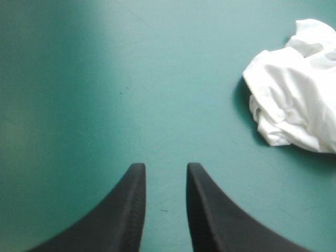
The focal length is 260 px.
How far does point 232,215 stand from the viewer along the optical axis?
76mm

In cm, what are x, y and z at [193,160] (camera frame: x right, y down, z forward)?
(3.6, 6.3, 34.0)

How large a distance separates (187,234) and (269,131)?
17.4 centimetres

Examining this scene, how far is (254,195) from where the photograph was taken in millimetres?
322

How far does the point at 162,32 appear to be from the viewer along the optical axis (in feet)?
1.536

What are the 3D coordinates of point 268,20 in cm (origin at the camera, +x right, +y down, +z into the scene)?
(19.9, -18.0, 51.0)

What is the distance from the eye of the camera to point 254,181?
0.332 m

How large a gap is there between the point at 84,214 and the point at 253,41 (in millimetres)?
395

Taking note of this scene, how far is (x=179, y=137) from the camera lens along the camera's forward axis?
14.05 inches

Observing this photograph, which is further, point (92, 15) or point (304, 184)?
point (92, 15)

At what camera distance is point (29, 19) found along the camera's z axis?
45.7 cm

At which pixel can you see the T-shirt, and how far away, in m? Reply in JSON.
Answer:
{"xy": [296, 89], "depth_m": 0.355}

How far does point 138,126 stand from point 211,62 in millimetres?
172

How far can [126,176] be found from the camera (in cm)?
10.1

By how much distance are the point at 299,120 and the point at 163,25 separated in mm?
281

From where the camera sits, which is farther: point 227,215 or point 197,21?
point 197,21

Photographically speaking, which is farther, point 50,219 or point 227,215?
point 50,219

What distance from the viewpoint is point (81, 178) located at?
31.6 centimetres
